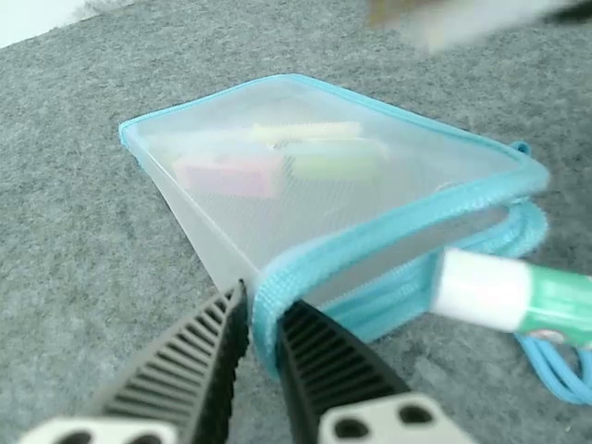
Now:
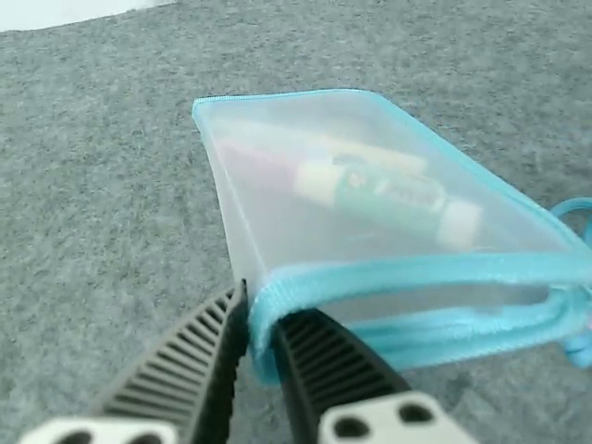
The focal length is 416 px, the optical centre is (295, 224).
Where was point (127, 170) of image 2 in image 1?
[65, 193]
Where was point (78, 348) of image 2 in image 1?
[32, 380]
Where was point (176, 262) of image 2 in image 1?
[124, 278]
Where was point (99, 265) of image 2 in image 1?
[45, 293]
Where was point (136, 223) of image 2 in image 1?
[79, 245]
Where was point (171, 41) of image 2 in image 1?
[98, 54]
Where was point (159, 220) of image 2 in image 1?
[103, 239]
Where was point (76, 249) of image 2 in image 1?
[20, 281]
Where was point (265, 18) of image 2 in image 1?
[191, 19]
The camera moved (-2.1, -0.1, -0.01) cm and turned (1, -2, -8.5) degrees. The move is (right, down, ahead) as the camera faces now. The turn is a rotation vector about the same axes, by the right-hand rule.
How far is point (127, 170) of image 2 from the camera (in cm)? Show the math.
In image 1: (65, 193)
Lens distortion: small
Corrected for the turn = (65, 193) rotated by (-1, 2, 8.5) degrees = (90, 169)
Shift in x = 90 - 127 = -37 px
Pixels from centre = 90 - 295 = -205 px
Depth = (focal length · move right - pixels from centre · move ahead) / shift = (416 · (-2.1) - (-205) · (-0.01)) / (-37) = (-873.6 - 2.05) / (-37) = -875.65 / (-37) = 23.7 cm
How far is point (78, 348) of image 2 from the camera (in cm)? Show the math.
In image 1: (32, 380)
Lens distortion: small
Corrected for the turn = (32, 380) rotated by (-1, 2, 8.5) degrees = (30, 346)
Shift in x = 30 - 78 = -48 px
Pixels from centre = 30 - 295 = -265 px
Depth = (focal length · move right - pixels from centre · move ahead) / shift = (416 · (-2.1) - (-265) · (-0.01)) / (-48) = (-873.6 - 2.65) / (-48) = -876.25 / (-48) = 18.3 cm
